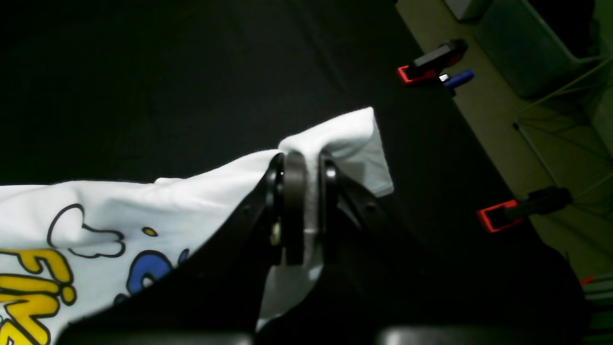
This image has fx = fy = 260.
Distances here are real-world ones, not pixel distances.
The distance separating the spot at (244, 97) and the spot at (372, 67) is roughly 18.6 cm.
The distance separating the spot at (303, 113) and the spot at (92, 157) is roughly 23.5 cm.
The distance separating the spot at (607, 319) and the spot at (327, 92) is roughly 40.4 cm.
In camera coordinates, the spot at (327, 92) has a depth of 35.1 cm.
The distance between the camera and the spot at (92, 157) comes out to 26.8 cm.
